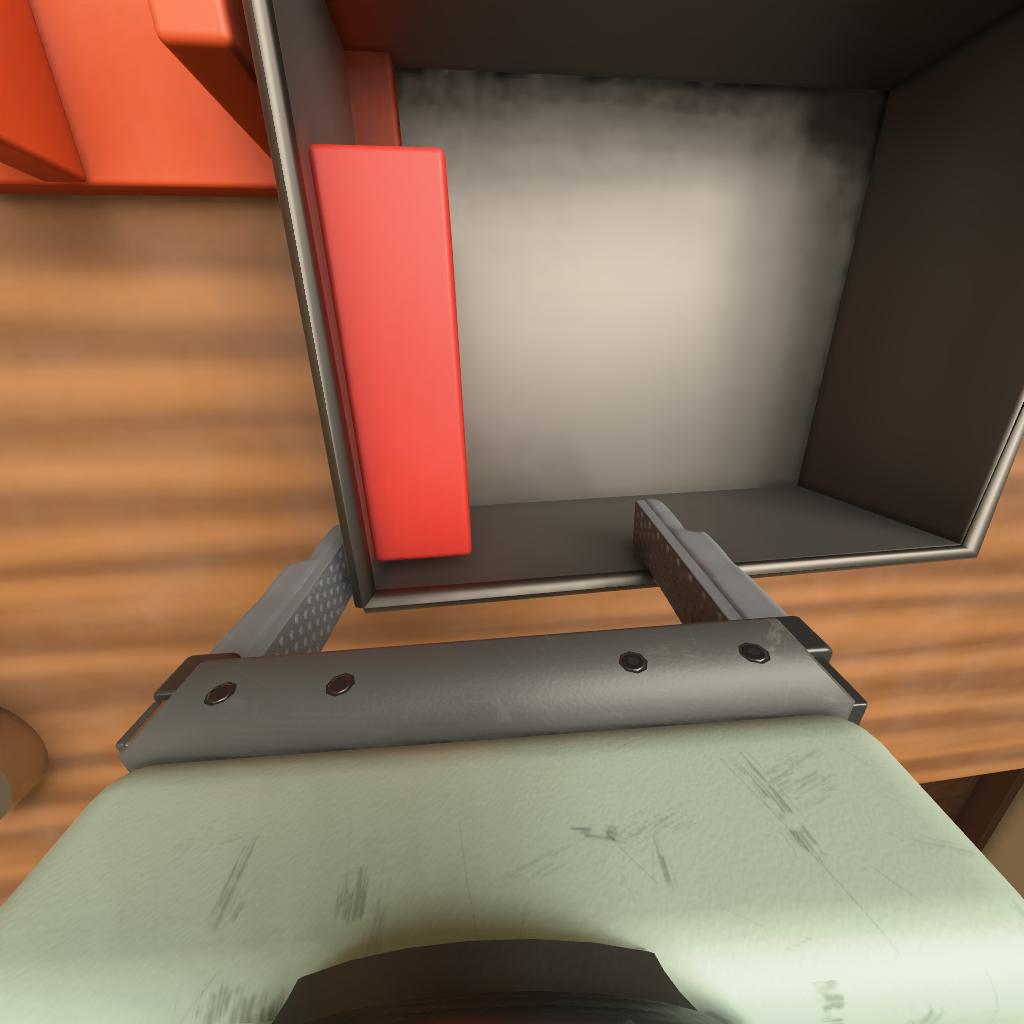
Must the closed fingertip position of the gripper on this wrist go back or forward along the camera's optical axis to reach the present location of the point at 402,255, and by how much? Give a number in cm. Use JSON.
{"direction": "back", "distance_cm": 5.2}

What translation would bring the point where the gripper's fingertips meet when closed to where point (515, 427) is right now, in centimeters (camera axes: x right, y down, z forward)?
(0.7, -5.3, 4.8)

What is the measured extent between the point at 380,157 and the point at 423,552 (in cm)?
11.4

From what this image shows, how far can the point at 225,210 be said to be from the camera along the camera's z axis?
168 millimetres

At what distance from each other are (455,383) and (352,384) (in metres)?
0.031

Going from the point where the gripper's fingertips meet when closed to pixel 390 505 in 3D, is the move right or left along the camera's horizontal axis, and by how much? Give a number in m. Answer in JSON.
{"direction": "left", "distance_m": 0.036}

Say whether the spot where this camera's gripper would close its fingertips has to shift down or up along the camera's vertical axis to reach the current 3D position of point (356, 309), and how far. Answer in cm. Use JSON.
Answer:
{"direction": "up", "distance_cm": 6.7}

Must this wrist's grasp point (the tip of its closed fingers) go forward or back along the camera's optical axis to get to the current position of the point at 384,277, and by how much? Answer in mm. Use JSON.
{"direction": "back", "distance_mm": 51}

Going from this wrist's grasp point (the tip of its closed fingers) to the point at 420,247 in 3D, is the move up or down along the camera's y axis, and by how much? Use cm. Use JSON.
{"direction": "up", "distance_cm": 8.2}

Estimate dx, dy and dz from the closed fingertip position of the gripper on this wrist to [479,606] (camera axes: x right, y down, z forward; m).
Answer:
(-0.015, 0.051, 0.087)

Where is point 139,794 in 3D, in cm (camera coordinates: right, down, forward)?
(-5.0, 3.8, 5.3)

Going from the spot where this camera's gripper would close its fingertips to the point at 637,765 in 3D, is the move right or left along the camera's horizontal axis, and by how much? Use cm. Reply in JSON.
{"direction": "right", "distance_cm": 2.2}

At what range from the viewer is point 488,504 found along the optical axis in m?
0.224

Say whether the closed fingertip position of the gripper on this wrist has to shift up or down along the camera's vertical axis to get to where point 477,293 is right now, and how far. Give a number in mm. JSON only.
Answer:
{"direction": "up", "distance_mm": 111}

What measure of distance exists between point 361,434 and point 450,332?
42 mm

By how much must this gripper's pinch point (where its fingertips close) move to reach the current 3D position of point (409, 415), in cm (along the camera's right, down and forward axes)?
(-2.7, -3.9, -3.7)

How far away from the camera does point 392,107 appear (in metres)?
0.154

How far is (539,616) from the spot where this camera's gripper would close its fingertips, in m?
0.114

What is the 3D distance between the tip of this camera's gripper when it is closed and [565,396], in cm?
8.9

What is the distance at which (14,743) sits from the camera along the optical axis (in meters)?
0.233
